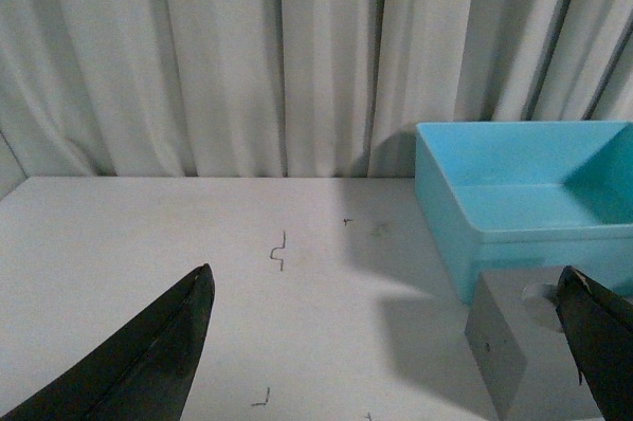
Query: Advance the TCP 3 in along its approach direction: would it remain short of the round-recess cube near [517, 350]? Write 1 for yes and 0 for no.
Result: 1
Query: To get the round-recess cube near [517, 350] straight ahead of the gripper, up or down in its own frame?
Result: down
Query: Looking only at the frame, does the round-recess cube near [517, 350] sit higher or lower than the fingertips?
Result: lower
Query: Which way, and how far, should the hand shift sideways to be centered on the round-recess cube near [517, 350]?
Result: 0.117 m to the right
